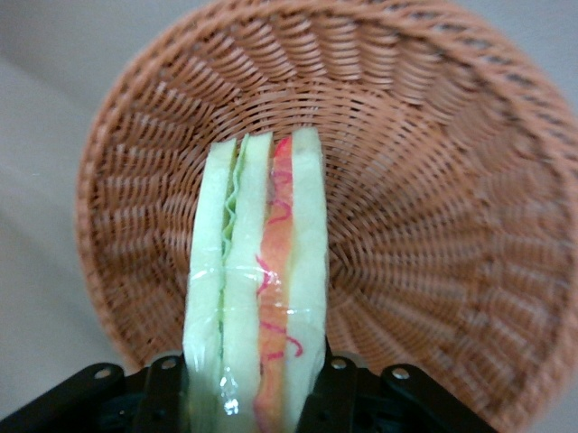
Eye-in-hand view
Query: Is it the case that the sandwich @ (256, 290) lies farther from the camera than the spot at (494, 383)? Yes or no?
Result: no
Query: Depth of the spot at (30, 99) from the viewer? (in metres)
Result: I'd estimate 0.262 metres.
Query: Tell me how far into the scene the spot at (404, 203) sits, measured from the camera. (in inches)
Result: That's 8.4 inches.
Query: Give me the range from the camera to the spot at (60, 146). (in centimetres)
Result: Looks like 26.8 centimetres.
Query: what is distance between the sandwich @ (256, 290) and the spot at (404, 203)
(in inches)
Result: roughly 5.1 inches
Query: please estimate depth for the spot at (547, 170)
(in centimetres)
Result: It's 15.9 centimetres away.
